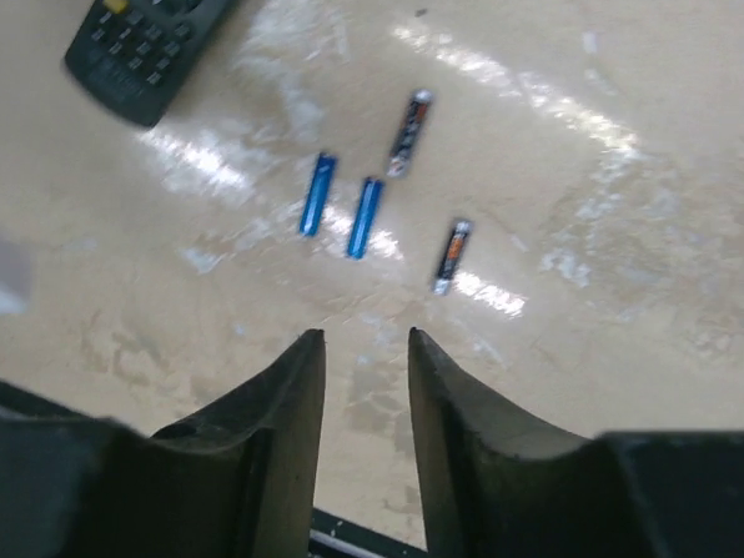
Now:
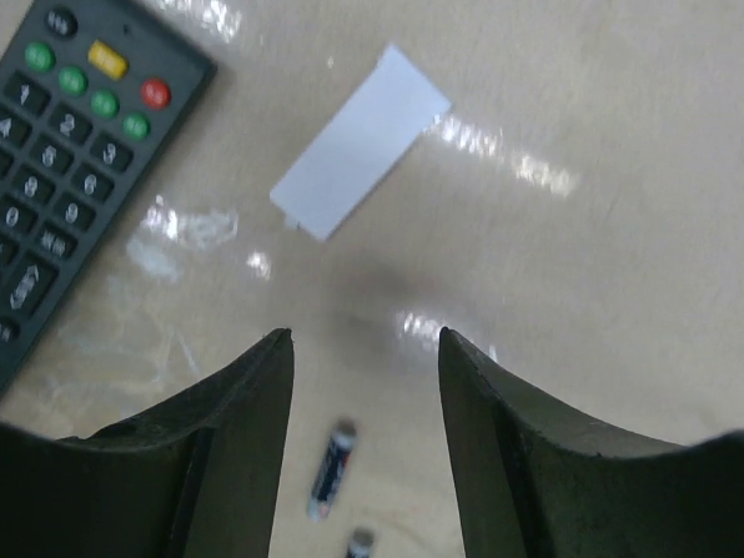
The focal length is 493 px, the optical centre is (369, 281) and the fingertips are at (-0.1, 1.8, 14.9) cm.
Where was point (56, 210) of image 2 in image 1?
out of view
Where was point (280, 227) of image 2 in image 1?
out of view
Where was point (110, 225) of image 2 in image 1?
out of view
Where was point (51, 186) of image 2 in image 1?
out of view
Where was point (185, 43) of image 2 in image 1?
out of view
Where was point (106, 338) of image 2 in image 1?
[280, 16]
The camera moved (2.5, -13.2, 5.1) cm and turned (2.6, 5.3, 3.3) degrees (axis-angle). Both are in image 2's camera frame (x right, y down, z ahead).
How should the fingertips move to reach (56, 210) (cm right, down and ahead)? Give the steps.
In image 1: out of view, so can't triangulate
Estimated depth ≈ 14.3 cm
Right of the camera = (x - centre x) * depth / focal length = (56 - 369) * 14.3 / 493 = -9.1 cm
Down from the camera = (y - centre y) * depth / focal length = (210 - 281) * 14.3 / 493 = -2.1 cm
Offset = (right, down, depth) - fingertips = (-9.1, -2.1, 14.3) - (-0.1, 1.8, 14.9) = (-9.0, -3.9, -0.6) cm
Between the fingers? no
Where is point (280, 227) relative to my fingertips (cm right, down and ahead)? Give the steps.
In image 1: out of view, so can't triangulate
Estimated depth ≈ 16.6 cm
Right of the camera = (x - centre x) * depth / focal length = (280 - 369) * 16.6 / 493 = -3.0 cm
Down from the camera = (y - centre y) * depth / focal length = (227 - 281) * 16.6 / 493 = -1.8 cm
Offset = (right, down, depth) - fingertips = (-3.0, -1.8, 16.6) - (-0.1, 1.8, 14.9) = (-2.9, -3.6, 1.7) cm
Between the fingers? no
